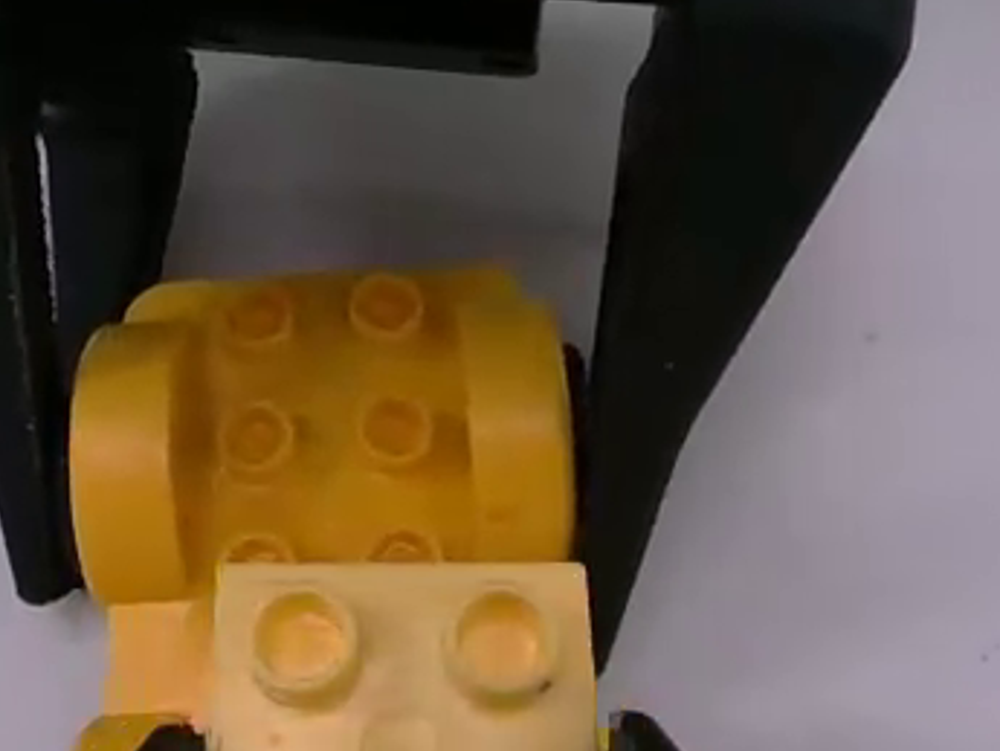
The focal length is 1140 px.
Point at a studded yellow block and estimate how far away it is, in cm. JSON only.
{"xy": [320, 416], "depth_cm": 13.3}
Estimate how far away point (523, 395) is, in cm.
12.4
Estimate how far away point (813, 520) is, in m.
0.15
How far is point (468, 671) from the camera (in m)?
0.09
